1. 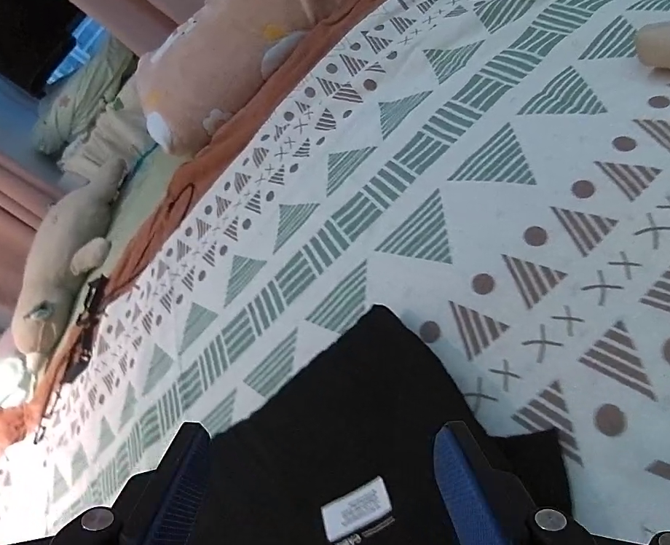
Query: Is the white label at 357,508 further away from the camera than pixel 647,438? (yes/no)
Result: Yes.
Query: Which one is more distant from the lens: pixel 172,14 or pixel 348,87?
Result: Pixel 172,14.
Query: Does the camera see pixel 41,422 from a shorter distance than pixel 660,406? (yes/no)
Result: No.
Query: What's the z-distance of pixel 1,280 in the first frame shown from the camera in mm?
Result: 1349 millimeters.
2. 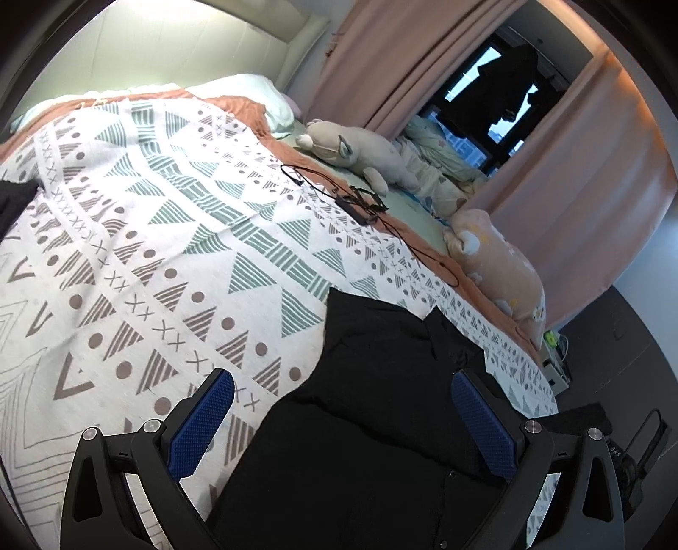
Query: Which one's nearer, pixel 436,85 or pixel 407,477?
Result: Pixel 407,477.
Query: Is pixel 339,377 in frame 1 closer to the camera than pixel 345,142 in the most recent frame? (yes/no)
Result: Yes.
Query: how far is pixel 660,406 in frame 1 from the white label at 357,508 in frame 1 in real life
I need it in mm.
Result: 163 millimeters.
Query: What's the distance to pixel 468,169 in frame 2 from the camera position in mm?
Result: 1362 millimeters.
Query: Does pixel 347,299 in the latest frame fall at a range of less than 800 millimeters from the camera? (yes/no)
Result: Yes.
